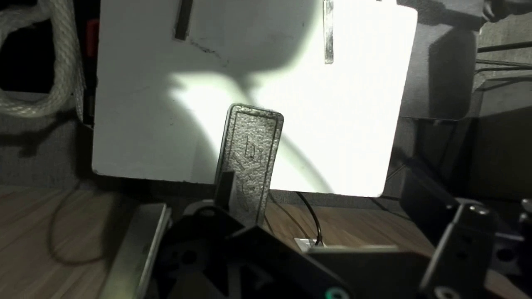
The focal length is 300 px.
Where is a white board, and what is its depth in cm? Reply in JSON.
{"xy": [246, 60], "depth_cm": 28.9}
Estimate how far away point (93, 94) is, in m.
0.282
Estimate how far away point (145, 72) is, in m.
0.280
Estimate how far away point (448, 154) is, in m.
1.363
